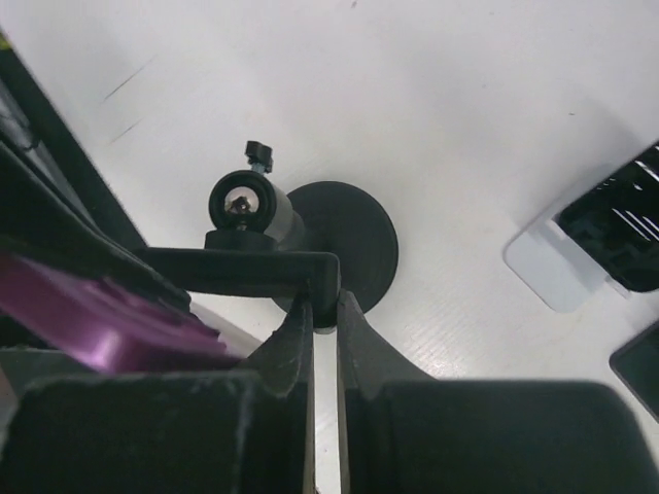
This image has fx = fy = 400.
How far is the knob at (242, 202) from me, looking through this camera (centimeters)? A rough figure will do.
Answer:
roughly 15 centimeters
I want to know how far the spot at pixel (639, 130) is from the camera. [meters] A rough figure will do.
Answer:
roughly 0.31 meters
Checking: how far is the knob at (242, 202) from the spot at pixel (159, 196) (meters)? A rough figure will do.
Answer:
roughly 0.23 meters
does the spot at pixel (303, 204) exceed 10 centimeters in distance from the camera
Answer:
yep
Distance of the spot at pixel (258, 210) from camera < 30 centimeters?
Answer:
yep
